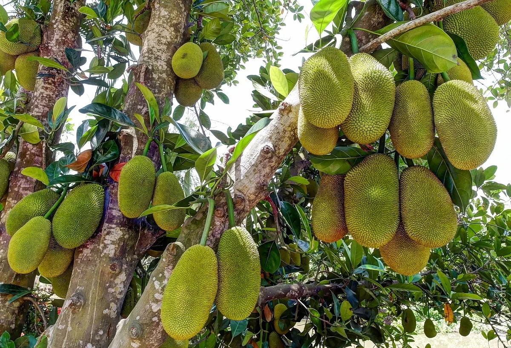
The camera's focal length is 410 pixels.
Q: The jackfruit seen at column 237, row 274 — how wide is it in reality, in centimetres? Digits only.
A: 16.2
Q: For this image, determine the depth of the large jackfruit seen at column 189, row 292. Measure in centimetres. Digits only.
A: 147.5
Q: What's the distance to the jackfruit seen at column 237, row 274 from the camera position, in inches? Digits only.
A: 62.3
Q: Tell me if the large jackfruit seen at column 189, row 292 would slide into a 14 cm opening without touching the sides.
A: No.
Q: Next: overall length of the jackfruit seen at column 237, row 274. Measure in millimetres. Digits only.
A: 361
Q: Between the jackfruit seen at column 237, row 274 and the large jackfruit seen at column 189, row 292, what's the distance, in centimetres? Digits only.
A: 20.4
